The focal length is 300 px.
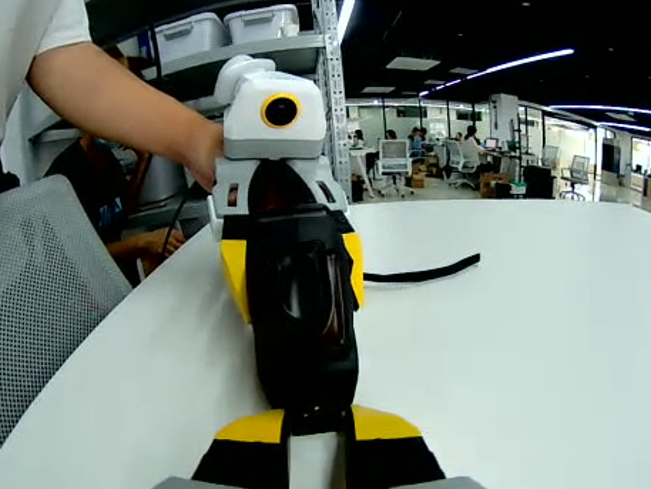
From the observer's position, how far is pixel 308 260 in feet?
0.398

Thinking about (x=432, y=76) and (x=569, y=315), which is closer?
(x=569, y=315)

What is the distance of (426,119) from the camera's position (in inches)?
198.55

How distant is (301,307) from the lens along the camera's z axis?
4.47 inches

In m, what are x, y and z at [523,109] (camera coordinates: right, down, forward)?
(3.758, -2.662, 4.436)

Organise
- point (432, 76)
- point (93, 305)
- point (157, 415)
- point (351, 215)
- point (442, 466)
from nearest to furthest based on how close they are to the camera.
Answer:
point (442, 466) < point (157, 415) < point (93, 305) < point (351, 215) < point (432, 76)

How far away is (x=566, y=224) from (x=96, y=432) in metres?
0.598

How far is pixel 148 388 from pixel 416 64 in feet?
18.130

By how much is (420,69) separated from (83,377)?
222.74 inches

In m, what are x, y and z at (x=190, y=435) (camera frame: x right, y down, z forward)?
(-0.063, 0.088, 0.109)

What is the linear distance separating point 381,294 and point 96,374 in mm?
219

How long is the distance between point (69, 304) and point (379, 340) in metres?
0.272

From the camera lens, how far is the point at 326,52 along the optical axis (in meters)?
0.829

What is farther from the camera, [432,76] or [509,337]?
[432,76]

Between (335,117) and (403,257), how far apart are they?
29.05 inches

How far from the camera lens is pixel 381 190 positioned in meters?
4.235

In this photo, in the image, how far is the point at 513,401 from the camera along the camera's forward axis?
11.1 centimetres

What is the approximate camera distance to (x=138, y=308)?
9.20 inches

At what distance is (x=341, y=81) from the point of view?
866 millimetres

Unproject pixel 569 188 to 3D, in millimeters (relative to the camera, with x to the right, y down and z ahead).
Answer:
(3894, -983, 3621)

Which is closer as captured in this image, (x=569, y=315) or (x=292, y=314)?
(x=292, y=314)

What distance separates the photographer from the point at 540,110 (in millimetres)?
4306

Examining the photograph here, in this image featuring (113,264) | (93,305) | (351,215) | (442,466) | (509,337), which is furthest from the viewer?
(351,215)
